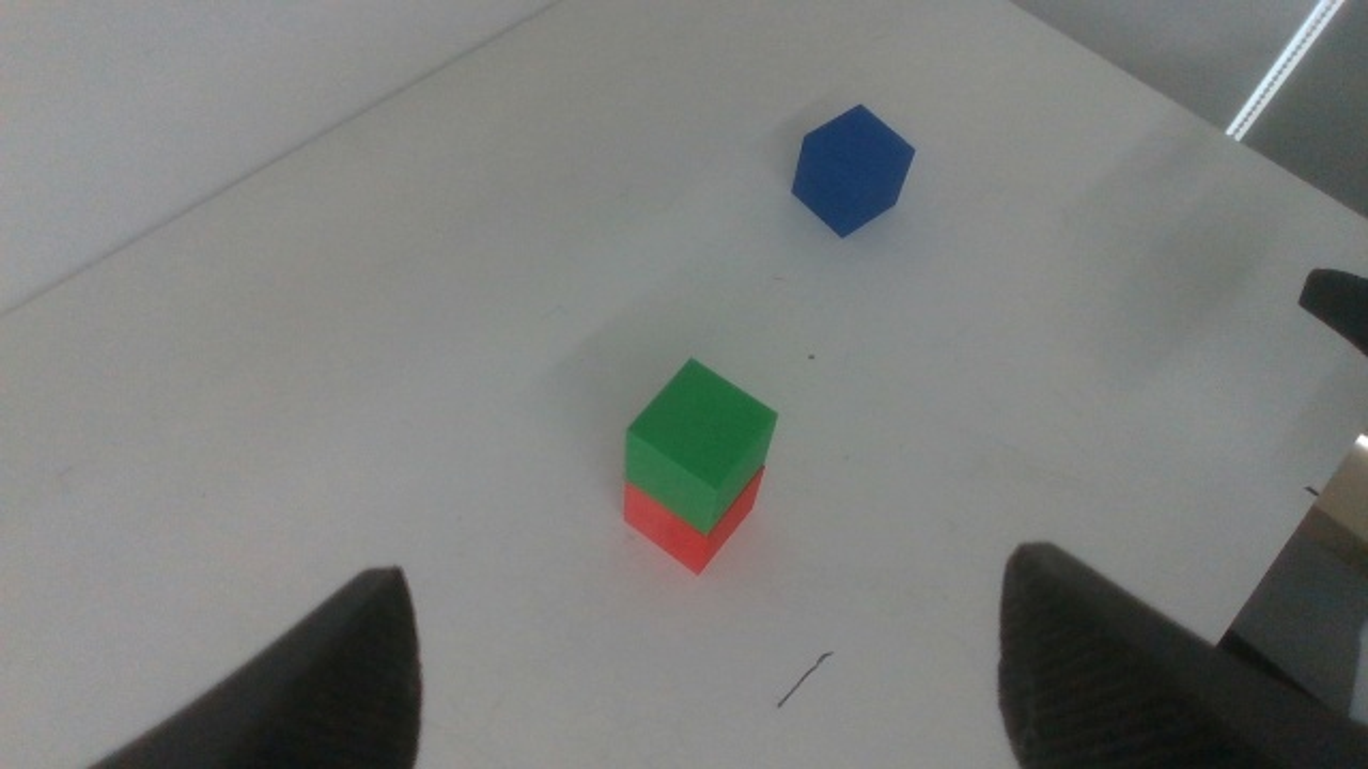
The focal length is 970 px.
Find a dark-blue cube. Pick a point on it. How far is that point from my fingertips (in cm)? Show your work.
Where the fingertips would meet: at (725, 621), depth ~ 11.9 cm
Dark-blue cube: at (858, 152), depth ~ 61.1 cm
Forward = object depth - fingertip depth = 61.1 - 11.9 = 49.2 cm
Right of the fingertips ~ 9.9 cm
Down from the fingertips ~ -17.8 cm
Total distance = sqrt(forward**2 + right**2 + down**2) = sqrt(49.2**2 + 9.9**2 + (-17.8)**2) = 53.2 cm
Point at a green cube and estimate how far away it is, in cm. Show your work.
Position in the image: (700, 434)
Edges: (646, 407), (747, 479)
Size in the image = sqrt((747 - 646)**2 + (479 - 407)**2) = 124 px
Actual size ~ 5.7 cm
Depth = focal length * actual size / size in the image = 970 * 5.7 / 124 = 44.6 cm
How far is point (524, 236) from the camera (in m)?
0.63
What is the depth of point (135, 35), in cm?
50.5
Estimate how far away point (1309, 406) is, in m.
0.58
